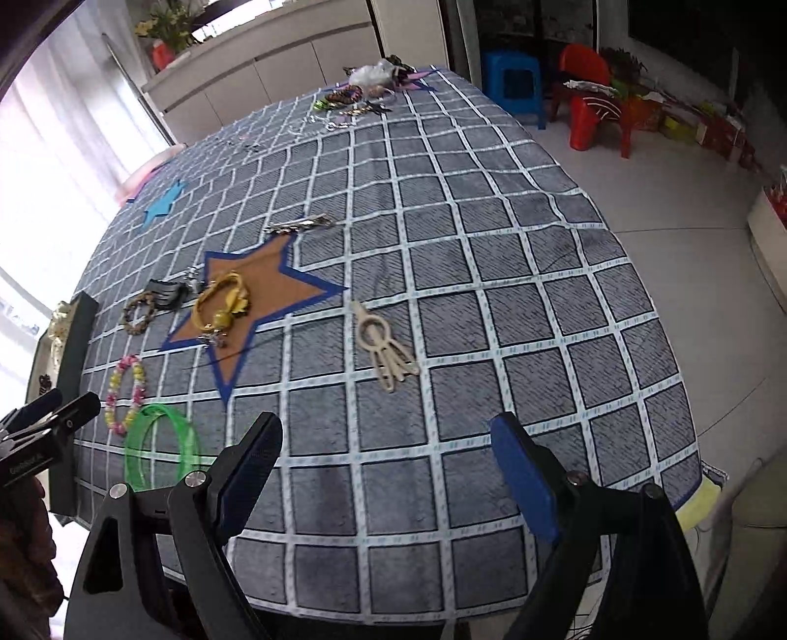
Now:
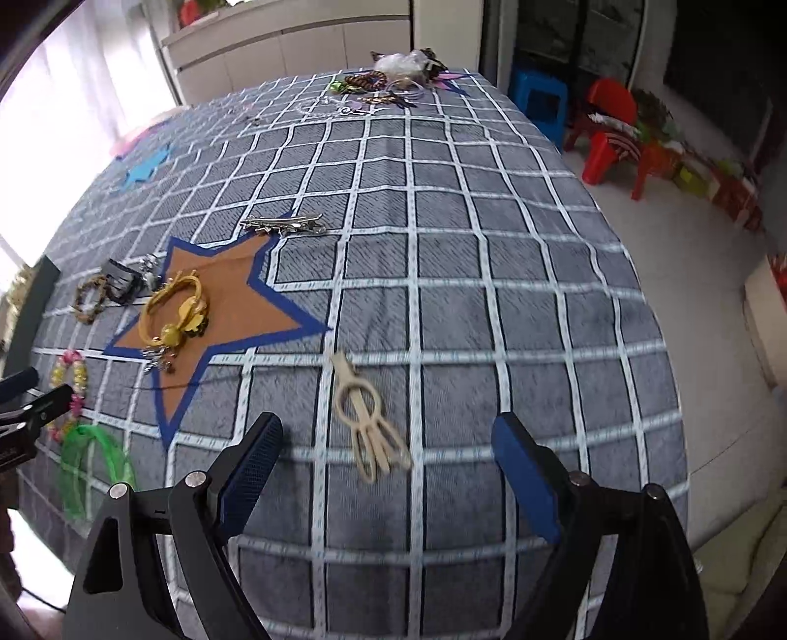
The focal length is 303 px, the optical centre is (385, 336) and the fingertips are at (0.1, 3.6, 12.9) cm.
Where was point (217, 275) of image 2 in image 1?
[252, 270]
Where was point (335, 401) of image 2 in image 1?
[356, 336]
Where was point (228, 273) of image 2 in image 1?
[261, 267]
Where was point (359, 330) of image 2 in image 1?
[368, 285]
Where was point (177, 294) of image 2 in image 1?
[220, 290]
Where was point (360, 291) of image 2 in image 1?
[365, 259]
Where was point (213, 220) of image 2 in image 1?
[239, 232]
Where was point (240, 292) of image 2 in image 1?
[273, 278]
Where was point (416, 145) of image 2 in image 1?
[395, 144]
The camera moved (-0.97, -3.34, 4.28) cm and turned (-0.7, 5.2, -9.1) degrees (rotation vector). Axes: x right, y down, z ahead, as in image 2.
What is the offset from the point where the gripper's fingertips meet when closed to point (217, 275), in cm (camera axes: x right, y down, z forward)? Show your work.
In image 1: (252, 270)
Lens distortion: noticeable, but triangulation still works here
Corrected for the turn = (252, 270) rotated by (0.7, -5.2, 9.1) degrees = (231, 240)
Shift in y = 240 − 275 = -35 px
Pixels from centre = 240 − 336 = -96 px
Depth = (focal length × move down − pixels from centre × move ahead) ÷ shift = (303 × (-3.34) − (-96) × 4.28) ÷ (-35) = (-1012.02 − (-410.88)) ÷ (-35) = -601.14 ÷ (-35) = 17.2 cm
Right of the camera ≈ -10.9 cm
Down from the camera ≈ -3.9 cm
Offset = (right, down, depth) − fingertips = (-10.9, -3.9, 17.2) − (0.1, 3.6, 12.9) = (-11.0, -7.5, 4.3) cm
Between the fingers? no
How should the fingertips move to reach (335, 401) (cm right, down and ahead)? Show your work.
In image 1: (356, 336)
Lens distortion: small
Corrected for the turn = (356, 336) rotated by (0.7, -5.2, 9.1) degrees = (329, 325)
Shift in y = 325 − 401 = -76 px
Pixels from centre = 325 − 336 = -11 px
Depth = (focal length × move down − pixels from centre × move ahead) ÷ shift = (303 × (-3.34) − (-11) × 4.28) ÷ (-76) = (-1012.02 − (-47.08)) ÷ (-76) = -964.94 ÷ (-76) = 12.7 cm
Right of the camera = (x − centre x) × depth ÷ focal length = (335 − 385) × 12.7 ÷ 303 = -2.1 cm
Down from the camera = (y − centre y) × depth ÷ focal length = (401 − 336) × 12.7 ÷ 303 = 2.7 cm
Offset = (right, down, depth) − fingertips = (-2.1, 2.7, 12.7) − (0.1, 3.6, 12.9) = (-2.2, -0.9, -0.2) cm
Between the fingers? maybe
